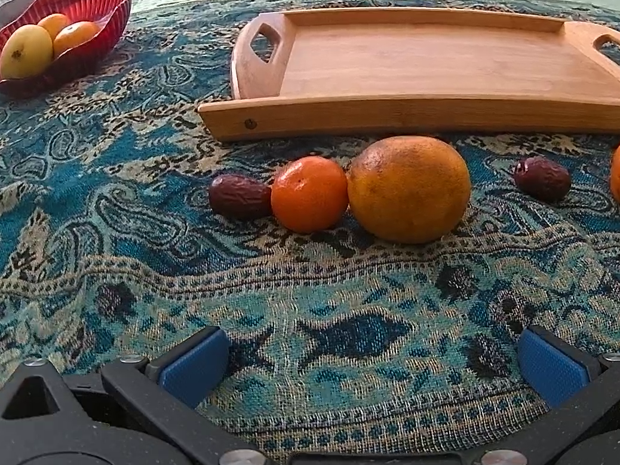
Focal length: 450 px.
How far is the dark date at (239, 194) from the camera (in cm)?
21.0
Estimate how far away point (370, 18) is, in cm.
44.9
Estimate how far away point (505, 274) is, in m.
0.176
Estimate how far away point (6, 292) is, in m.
0.162
